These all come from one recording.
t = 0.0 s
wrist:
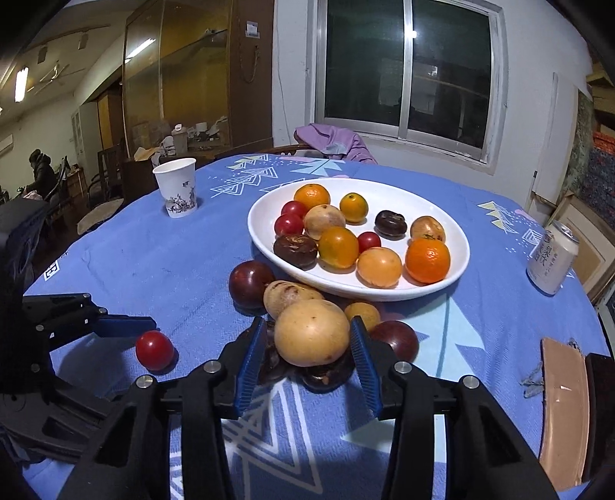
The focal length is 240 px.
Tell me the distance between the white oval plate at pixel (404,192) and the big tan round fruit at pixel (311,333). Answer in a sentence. Between the white oval plate at pixel (404,192) and the big tan round fruit at pixel (311,333), the distance is 29.0 centimeters.
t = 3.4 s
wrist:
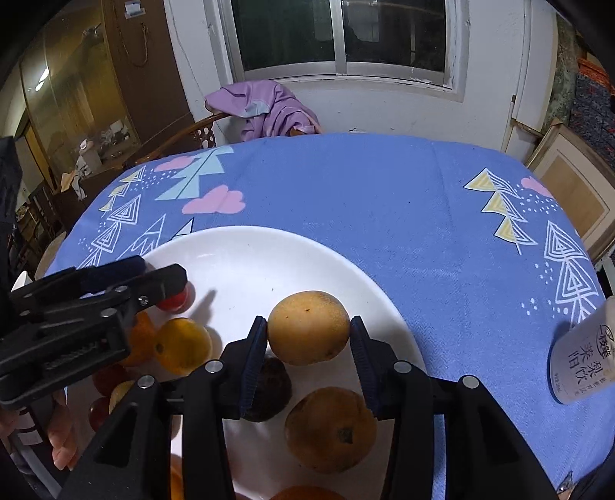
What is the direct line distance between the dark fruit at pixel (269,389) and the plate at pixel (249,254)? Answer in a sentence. The straight-line distance between the dark fruit at pixel (269,389) and the plate at pixel (249,254) is 9.5 centimeters.
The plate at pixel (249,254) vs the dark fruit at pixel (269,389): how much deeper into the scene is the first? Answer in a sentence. From the viewpoint, the plate at pixel (249,254) is farther than the dark fruit at pixel (269,389) by approximately 5.9 centimeters.
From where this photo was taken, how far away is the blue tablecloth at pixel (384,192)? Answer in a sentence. The range from the camera to the blue tablecloth at pixel (384,192) is 23.3 centimeters.
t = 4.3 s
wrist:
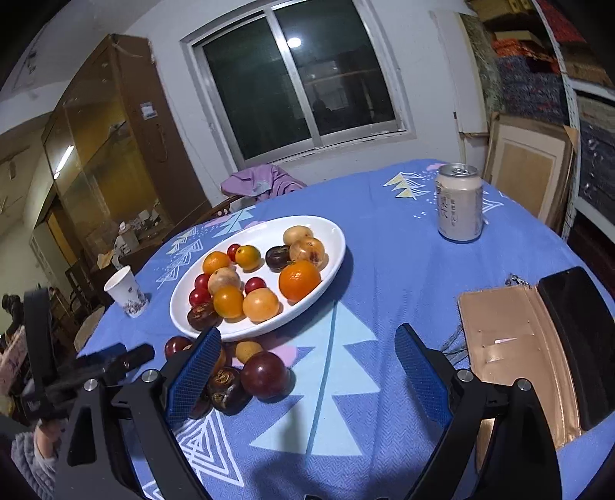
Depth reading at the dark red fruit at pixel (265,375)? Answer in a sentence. The dark red fruit at pixel (265,375) lies at roughly 16.5 centimeters from the camera.
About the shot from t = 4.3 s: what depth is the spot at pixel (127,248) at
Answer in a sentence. The distance between the camera and the spot at pixel (127,248) comes out to 113.6 centimeters.
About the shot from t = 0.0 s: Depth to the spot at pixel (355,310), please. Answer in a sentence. From the lens, the spot at pixel (355,310) is about 16.5 centimeters away.
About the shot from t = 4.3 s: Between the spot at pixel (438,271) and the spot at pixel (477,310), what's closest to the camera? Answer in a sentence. The spot at pixel (438,271) and the spot at pixel (477,310) differ in depth, and the closer of them is the spot at pixel (477,310).
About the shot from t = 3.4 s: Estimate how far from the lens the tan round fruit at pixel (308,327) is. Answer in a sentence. The tan round fruit at pixel (308,327) is at a depth of 10.8 centimeters.
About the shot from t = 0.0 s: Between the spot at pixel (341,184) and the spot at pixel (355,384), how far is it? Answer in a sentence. Measured point to point, the spot at pixel (355,384) and the spot at pixel (341,184) are 29.3 centimeters apart.
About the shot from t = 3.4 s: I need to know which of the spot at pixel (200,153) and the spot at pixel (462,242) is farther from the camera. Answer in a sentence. When the spot at pixel (200,153) and the spot at pixel (462,242) are compared by camera distance, the farther is the spot at pixel (200,153).
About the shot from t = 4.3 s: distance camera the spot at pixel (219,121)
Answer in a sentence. The spot at pixel (219,121) sits 126.8 centimeters from the camera.
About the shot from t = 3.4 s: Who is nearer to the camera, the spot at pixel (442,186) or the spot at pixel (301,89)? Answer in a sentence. Of the spot at pixel (442,186) and the spot at pixel (301,89), the lower depth value goes to the spot at pixel (442,186).
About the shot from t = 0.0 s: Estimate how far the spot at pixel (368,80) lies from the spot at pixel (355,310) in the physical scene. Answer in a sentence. The straight-line distance between the spot at pixel (355,310) and the spot at pixel (368,80) is 149.3 centimeters.
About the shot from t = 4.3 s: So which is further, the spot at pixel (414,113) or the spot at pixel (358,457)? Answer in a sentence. Comparing the spot at pixel (358,457) and the spot at pixel (414,113), the more distant object is the spot at pixel (414,113).
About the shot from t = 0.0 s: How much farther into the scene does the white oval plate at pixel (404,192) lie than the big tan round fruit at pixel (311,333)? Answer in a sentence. The distance from the camera to the white oval plate at pixel (404,192) exceeds that to the big tan round fruit at pixel (311,333) by 20.9 centimeters.
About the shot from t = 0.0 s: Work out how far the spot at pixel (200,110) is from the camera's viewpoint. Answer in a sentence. Seen from the camera, the spot at pixel (200,110) lies at a depth of 111.3 centimeters.
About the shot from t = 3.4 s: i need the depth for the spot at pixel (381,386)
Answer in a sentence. The spot at pixel (381,386) appears at a camera distance of 7.1 centimeters.
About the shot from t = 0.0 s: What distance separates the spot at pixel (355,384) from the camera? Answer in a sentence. The camera sees the spot at pixel (355,384) at a depth of 14.3 centimeters.
